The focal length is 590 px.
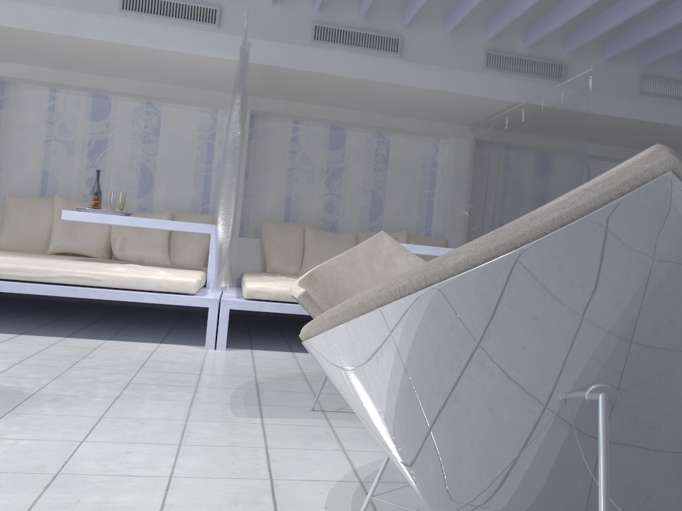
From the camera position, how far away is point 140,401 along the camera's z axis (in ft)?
7.23

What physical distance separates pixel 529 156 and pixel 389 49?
1.37 meters

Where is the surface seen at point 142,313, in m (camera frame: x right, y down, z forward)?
(-1.62, 0.47, 4.82)

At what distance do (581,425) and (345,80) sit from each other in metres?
4.24

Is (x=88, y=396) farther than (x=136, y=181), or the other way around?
(x=136, y=181)

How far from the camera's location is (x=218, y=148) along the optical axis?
5.58 m

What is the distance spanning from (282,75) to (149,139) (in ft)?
5.14

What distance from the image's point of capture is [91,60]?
4.78 metres

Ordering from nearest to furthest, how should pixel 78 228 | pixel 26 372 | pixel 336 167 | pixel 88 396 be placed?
1. pixel 88 396
2. pixel 26 372
3. pixel 78 228
4. pixel 336 167

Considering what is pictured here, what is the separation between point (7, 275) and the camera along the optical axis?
325 cm

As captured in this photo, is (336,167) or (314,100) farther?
(336,167)

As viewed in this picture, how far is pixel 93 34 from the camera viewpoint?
424cm

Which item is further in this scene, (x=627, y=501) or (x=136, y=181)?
(x=136, y=181)

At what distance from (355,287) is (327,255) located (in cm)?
257

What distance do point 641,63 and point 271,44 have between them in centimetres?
311

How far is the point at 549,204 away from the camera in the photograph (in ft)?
2.21

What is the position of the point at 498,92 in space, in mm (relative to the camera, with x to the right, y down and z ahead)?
(1276, -1319, 4785)

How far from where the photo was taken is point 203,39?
4.38 metres

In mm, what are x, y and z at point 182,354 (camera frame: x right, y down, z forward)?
(-859, 537, 3207)

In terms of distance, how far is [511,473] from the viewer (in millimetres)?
841

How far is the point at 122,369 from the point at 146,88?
3.34 m

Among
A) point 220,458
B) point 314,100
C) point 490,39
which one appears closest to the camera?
point 220,458

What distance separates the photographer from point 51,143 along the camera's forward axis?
5322 mm
